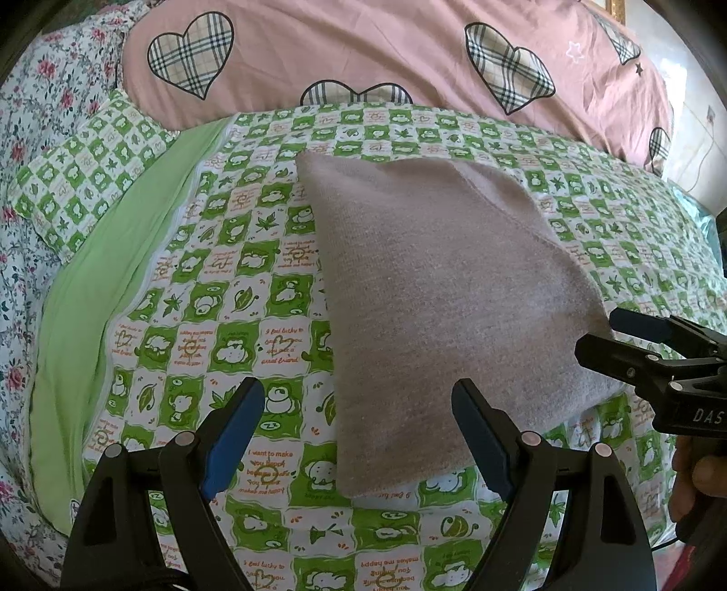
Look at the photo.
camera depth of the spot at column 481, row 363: 14.8 centimetres
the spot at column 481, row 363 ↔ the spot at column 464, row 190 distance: 17.5 centimetres
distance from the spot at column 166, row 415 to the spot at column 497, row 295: 26.0 centimetres
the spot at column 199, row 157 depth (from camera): 36.1 centimetres
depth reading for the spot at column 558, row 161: 33.7 centimetres
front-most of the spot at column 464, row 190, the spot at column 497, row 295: the spot at column 497, row 295
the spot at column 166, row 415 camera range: 17.1 centimetres
